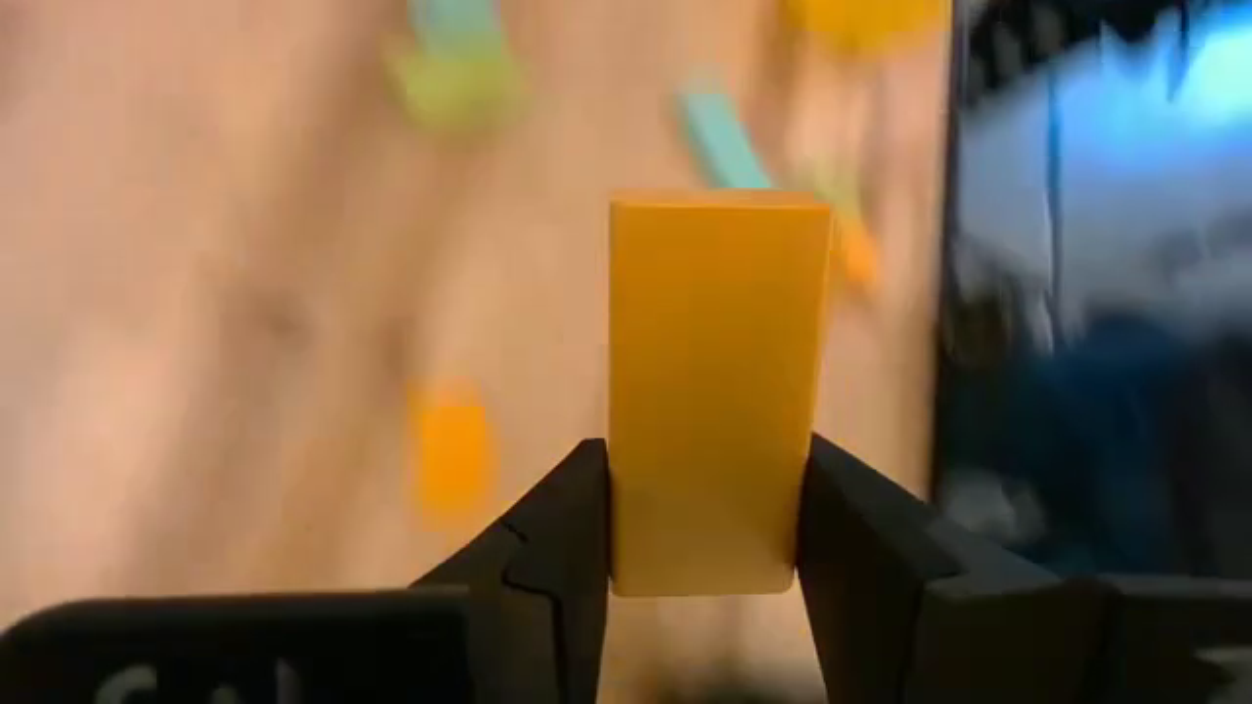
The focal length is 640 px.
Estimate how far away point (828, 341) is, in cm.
39.9
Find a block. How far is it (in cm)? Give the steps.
Location: (718, 253)
Opposite edges: (611, 392), (814, 394)
Size in the image = sqrt((814 - 611)^2 + (394 - 392)^2) = 203 px
Real size ≈ 2.9 cm
Distance from the camera = focal length * real size / size in the image = 640 * 2.9 / 203 = 9.1 cm
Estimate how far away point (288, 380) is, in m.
0.254
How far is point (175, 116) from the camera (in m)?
0.253
